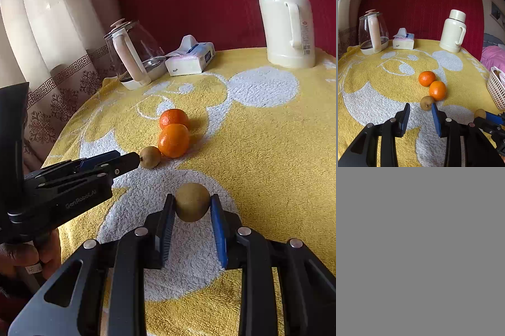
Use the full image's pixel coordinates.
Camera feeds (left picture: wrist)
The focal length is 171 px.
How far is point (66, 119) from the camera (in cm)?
57.2
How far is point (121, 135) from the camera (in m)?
0.285
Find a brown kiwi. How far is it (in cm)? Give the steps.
Position in the image: (192, 202)
Endpoints: (192, 182), (192, 222)
Size in the image = 222 - 182 = 40 px
Physical size ≈ 2.8 cm
Depth = focal length · physical size / size in the image = 171 · 2.8 / 40 = 12.0 cm
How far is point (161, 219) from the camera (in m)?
0.089
